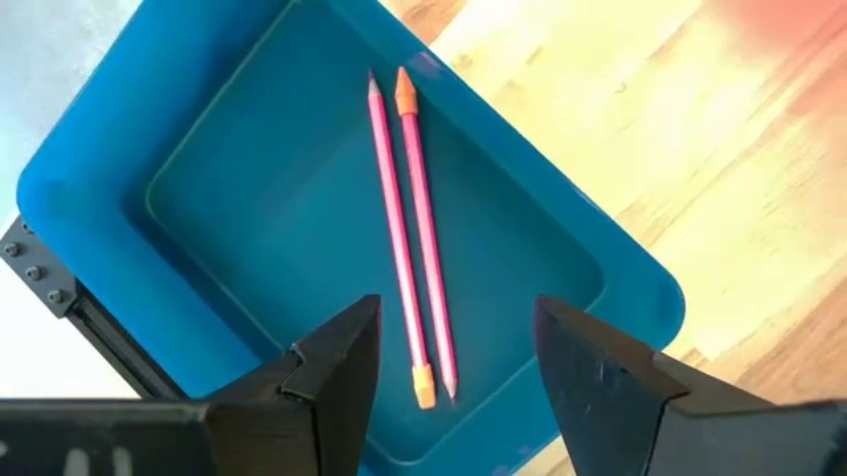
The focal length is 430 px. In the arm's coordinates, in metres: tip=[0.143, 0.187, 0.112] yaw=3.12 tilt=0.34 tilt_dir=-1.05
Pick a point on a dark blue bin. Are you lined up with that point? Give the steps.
Dark blue bin: at (201, 200)
Spot straight below the gripper: (488, 263)
Offset right in the picture: about -0.172 m
Offset up in the picture: about 0.036 m
Picture right, in the arm's axes = (cos(yaw), sin(yaw)) = (cos(3.12), sin(3.12)) = (-1.000, 0.022)
Picture up, in the arm's axes = (-sin(yaw), cos(yaw)) = (-0.022, -1.000)
Move = offset right * picture right + offset up * picture up = -0.172 * (-1.000, 0.022) + 0.036 * (-0.022, -1.000) = (0.171, -0.040) m
Target = tip + move = (0.143, 0.187) + (0.171, -0.040) = (0.314, 0.147) m
Distance to move = sqrt(0.171^2 + (-0.040)^2) = 0.176 m
Lined up (within 0.02 m)? 0.176 >= 0.02, so no
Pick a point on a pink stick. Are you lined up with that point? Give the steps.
Pink stick: at (375, 98)
Spot straight below the gripper: (488, 263)
Offset right in the picture: about -0.060 m
Offset up in the picture: about 0.090 m
Picture right, in the arm's axes = (cos(yaw), sin(yaw)) = (cos(3.12), sin(3.12)) = (-1.000, 0.022)
Picture up, in the arm's axes = (-sin(yaw), cos(yaw)) = (-0.022, -1.000)
Move = offset right * picture right + offset up * picture up = -0.060 * (-1.000, 0.022) + 0.090 * (-0.022, -1.000) = (0.058, -0.091) m
Target = tip + move = (0.143, 0.187) + (0.058, -0.091) = (0.201, 0.096) m
Distance to move = sqrt(0.058^2 + (-0.091)^2) = 0.108 m
Lined up (within 0.02 m)? 0.108 >= 0.02, so no
